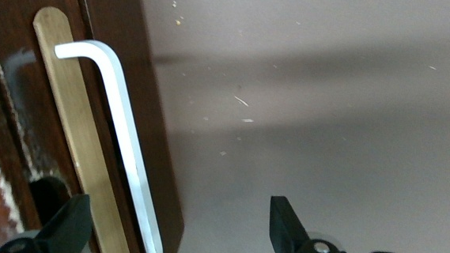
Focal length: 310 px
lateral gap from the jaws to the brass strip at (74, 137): 6.1 centimetres left
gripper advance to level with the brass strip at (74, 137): 1.4 centimetres
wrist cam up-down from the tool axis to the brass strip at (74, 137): 3.5 centimetres up
